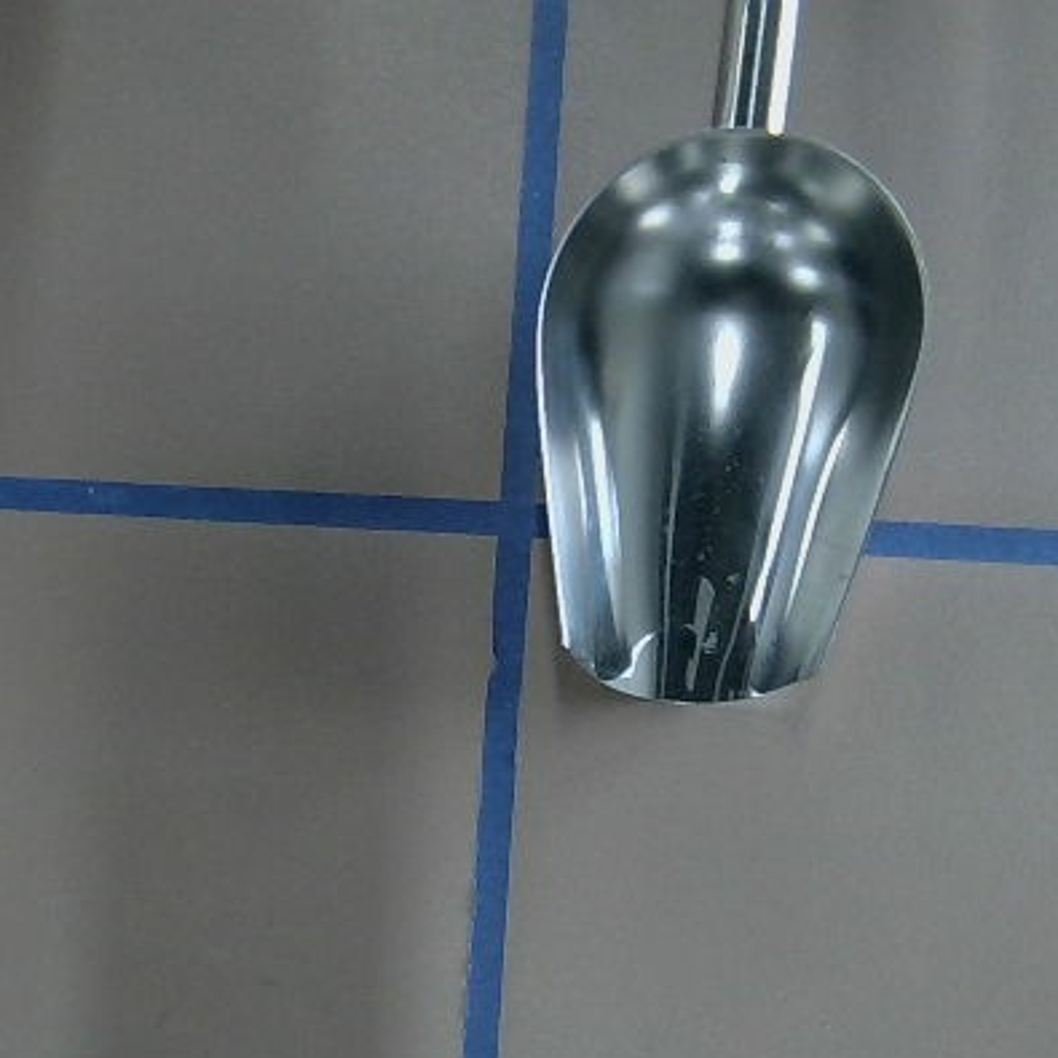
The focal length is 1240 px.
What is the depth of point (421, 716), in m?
0.359
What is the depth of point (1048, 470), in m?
0.346
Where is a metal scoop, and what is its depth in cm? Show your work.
Pixel: (729, 336)
Edge pixels: (539, 350), (917, 350)
Size in pixels = 917 - 539 = 378 px
Real size ≈ 9.5 cm
Distance from the camera = focal length * real size / size in pixels = 1240 * 9.5 / 378 = 31.2 cm
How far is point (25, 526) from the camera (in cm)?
37.0
